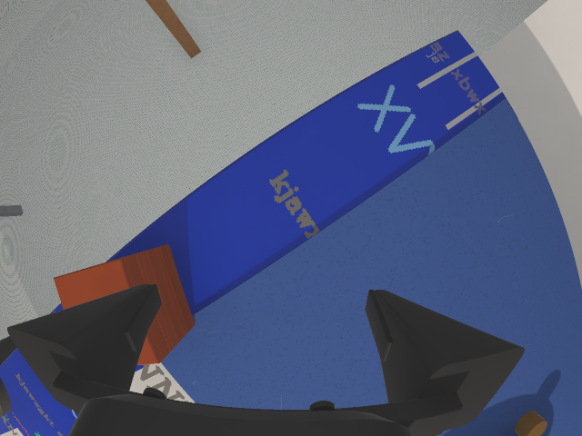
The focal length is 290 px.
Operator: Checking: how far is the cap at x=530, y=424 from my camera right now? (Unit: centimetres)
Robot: ~14.5 centimetres
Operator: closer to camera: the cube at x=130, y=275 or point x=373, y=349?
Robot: The cube at x=130, y=275
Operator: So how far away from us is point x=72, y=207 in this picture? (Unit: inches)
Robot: ~44.3 inches
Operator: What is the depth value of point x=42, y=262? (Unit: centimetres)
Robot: ~114.8 centimetres
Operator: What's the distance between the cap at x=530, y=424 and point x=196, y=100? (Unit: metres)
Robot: ~1.288 metres
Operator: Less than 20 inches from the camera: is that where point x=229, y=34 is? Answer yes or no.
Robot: No
